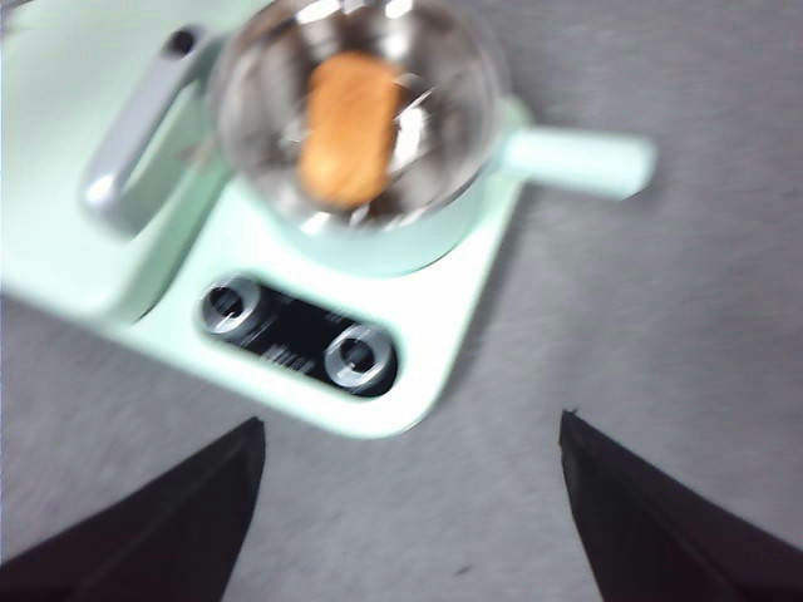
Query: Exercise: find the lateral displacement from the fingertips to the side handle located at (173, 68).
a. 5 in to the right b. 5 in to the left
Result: b.
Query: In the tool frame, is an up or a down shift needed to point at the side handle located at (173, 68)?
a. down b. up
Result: b.
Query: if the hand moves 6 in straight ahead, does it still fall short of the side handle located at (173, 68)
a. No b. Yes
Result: b.
